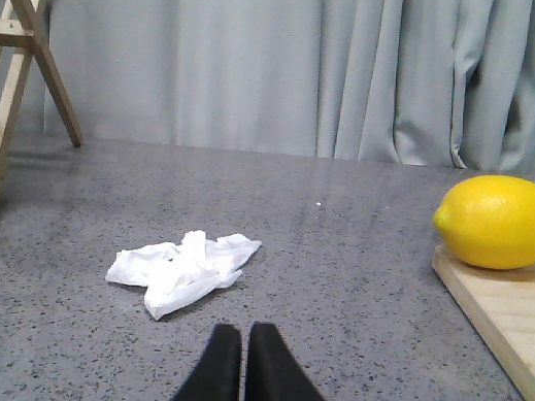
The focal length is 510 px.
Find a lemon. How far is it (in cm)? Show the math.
Location: (502, 222)
Edges: (500, 175), (500, 269)
Apparent span = 269 − 175 = 94 px
Real span ≈ 6.3 cm
Distance from the camera = focal length × real span ÷ apparent span = 510 × 6.3 ÷ 94 = 34.2 cm
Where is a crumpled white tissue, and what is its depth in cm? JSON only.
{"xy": [181, 270], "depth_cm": 31.9}
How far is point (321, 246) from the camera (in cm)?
41.9
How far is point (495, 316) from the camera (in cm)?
30.0
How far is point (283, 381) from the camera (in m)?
0.09
